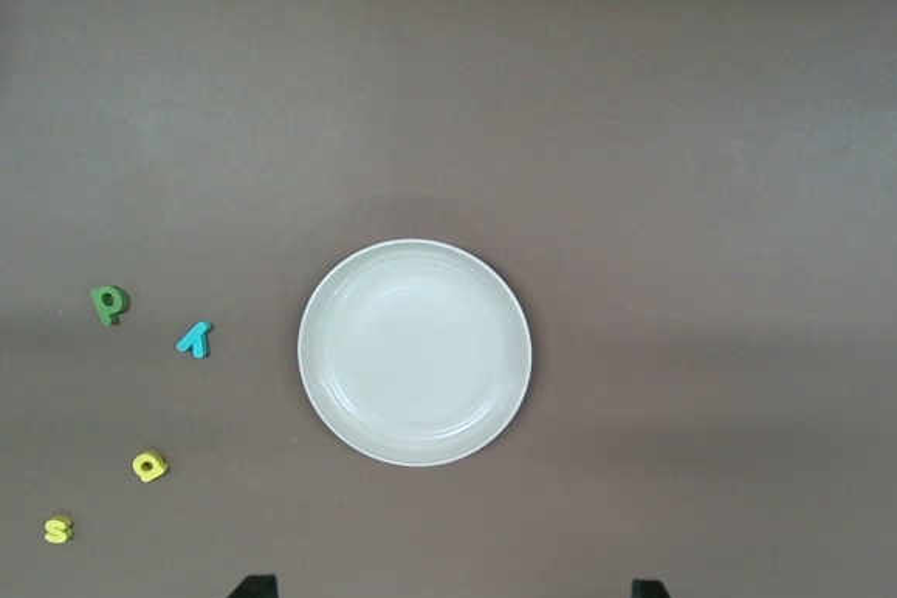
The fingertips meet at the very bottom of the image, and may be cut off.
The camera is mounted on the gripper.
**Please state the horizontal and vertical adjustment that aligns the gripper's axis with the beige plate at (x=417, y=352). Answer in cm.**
left: 5.8cm and up: 3.6cm

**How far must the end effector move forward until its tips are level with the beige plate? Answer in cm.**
approx. 37.4cm

